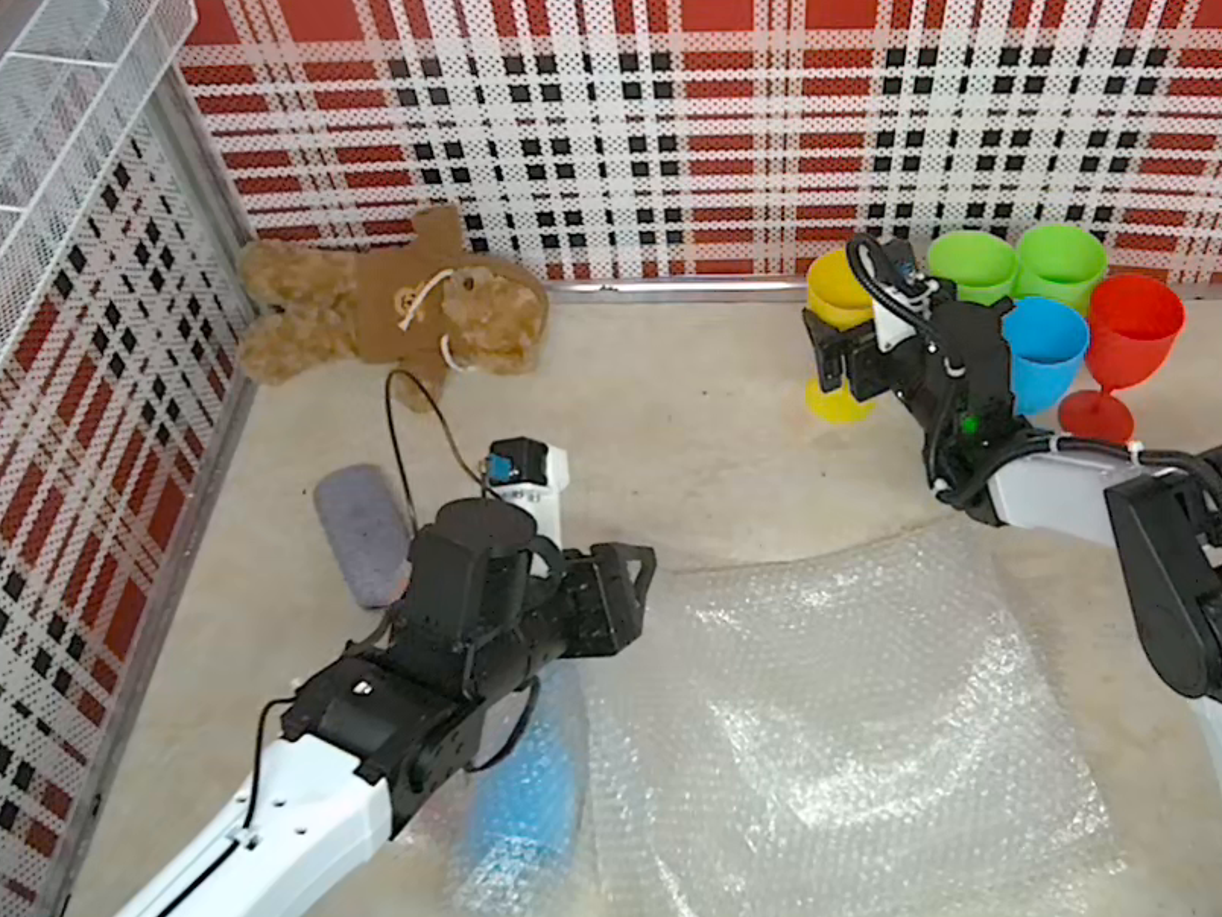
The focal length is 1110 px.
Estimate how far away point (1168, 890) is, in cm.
84.7
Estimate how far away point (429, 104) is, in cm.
109.7
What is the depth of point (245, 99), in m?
1.083
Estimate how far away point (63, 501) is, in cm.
92.4
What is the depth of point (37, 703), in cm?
88.5
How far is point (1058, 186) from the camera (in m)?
1.205
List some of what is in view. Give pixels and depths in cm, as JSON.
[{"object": "empty bubble wrap sheet", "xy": [864, 745], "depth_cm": 86.9}, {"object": "blue glass in bubble wrap", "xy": [520, 818], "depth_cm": 78.7}, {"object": "brown teddy bear", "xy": [424, 309], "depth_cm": 111.4}]
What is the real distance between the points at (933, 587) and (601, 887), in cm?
35.8
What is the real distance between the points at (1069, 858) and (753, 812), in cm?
23.4
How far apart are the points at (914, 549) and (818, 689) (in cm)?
15.4
